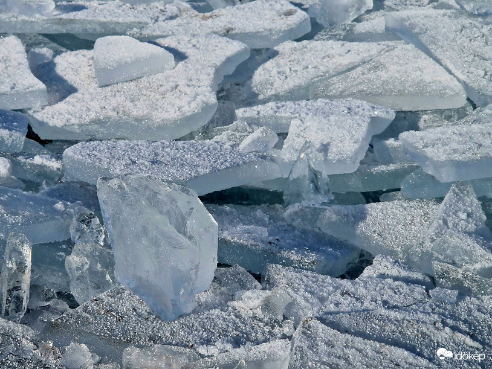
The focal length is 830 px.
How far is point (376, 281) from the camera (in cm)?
184.7
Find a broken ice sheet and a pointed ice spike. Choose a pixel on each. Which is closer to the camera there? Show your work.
Broken ice sheet: pixel (138, 93), depth ≈ 241.5 cm
Pointed ice spike: pixel (16, 277), depth ≈ 181.8 cm
Depths: 181.8 < 241.5
Answer: pointed ice spike
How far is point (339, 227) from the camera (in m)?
1.99
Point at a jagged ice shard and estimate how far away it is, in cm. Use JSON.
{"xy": [159, 240], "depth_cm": 170.8}
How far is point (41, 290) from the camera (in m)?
1.92
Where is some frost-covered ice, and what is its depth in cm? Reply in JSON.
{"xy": [170, 162], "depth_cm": 209.0}
